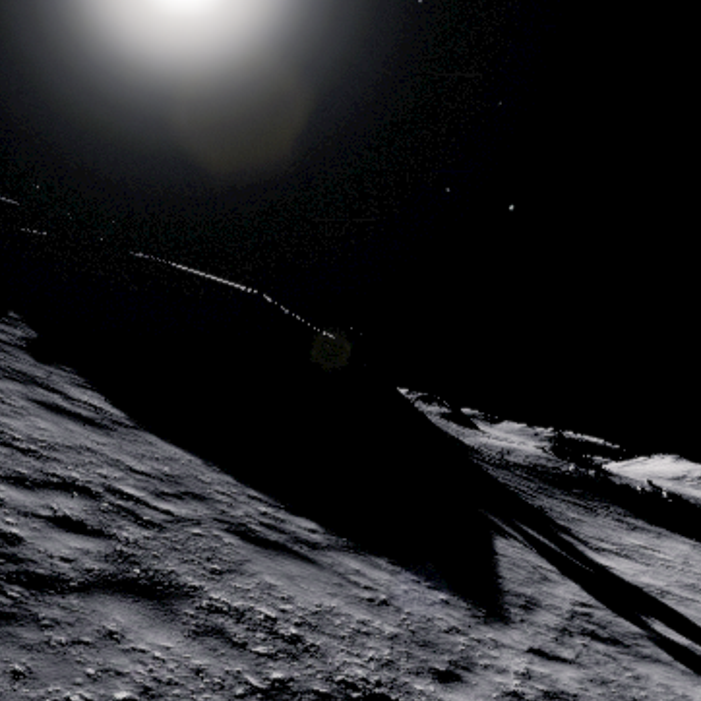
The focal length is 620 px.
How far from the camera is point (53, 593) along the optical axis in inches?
180

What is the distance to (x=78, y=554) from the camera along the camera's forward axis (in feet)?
17.5

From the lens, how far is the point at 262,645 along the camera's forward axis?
196 inches

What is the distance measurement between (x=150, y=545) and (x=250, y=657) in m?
1.93

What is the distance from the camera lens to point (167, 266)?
103 ft

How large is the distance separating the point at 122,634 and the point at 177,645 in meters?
0.41

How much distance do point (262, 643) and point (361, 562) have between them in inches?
134

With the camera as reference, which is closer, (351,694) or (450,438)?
(351,694)

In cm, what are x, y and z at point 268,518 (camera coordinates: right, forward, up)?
(-116, 860, -245)

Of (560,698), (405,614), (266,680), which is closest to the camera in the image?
(266,680)

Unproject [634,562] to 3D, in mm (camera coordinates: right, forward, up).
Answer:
(9237, 18924, -6976)

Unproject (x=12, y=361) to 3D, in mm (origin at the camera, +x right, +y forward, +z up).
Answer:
(-6063, 11487, -326)

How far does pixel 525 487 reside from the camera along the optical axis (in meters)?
30.9

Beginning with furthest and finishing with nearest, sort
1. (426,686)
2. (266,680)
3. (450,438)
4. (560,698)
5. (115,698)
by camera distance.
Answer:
(450,438), (560,698), (426,686), (266,680), (115,698)

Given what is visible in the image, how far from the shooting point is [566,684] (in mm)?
6636

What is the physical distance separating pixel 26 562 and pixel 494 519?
546 inches

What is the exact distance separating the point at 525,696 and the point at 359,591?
2228 millimetres

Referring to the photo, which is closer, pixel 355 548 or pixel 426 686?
pixel 426 686

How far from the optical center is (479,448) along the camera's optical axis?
4406 centimetres

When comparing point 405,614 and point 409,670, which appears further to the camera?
point 405,614

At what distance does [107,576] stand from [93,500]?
1.72m

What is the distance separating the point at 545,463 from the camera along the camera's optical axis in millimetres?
46443

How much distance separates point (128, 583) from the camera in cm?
517
